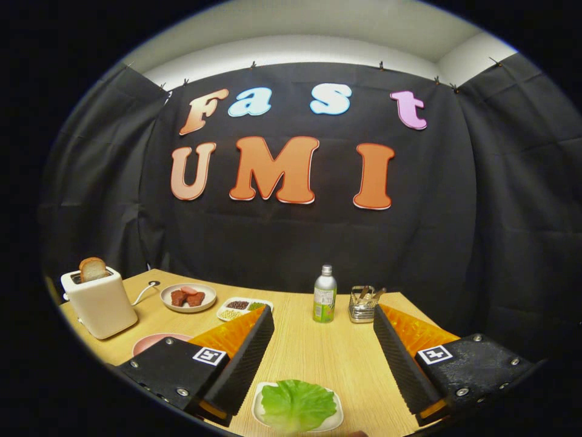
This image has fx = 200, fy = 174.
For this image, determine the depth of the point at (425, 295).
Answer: approximately 706 mm
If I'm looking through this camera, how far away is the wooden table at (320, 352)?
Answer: approximately 351 mm
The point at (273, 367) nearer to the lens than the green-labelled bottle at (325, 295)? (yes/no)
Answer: yes
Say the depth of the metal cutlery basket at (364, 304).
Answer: approximately 483 mm
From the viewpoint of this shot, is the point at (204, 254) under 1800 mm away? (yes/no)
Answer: yes
